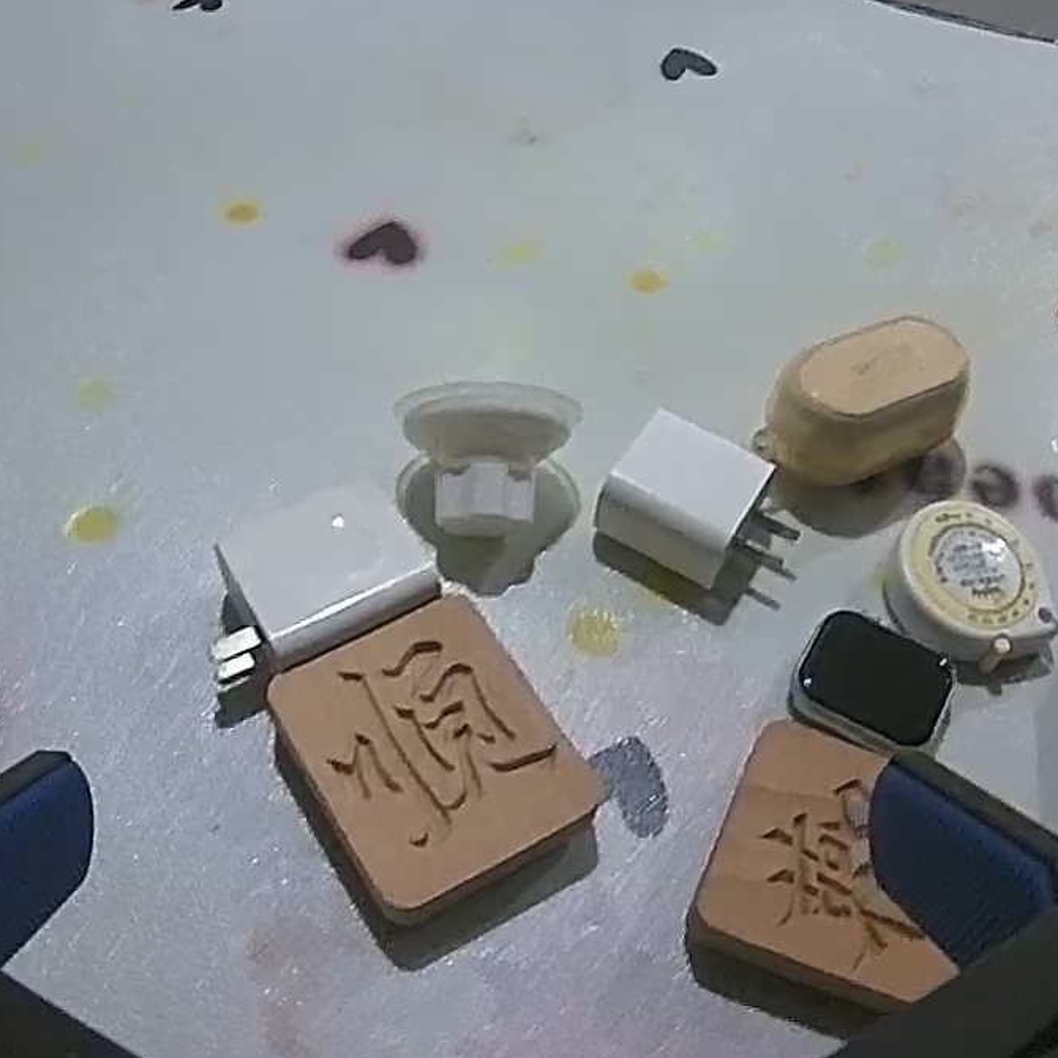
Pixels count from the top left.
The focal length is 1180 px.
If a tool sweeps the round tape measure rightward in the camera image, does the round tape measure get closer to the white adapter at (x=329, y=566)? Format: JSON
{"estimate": "no"}

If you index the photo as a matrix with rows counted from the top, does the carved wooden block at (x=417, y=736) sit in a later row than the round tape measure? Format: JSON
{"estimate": "yes"}

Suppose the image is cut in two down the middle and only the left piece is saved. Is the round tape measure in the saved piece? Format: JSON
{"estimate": "no"}

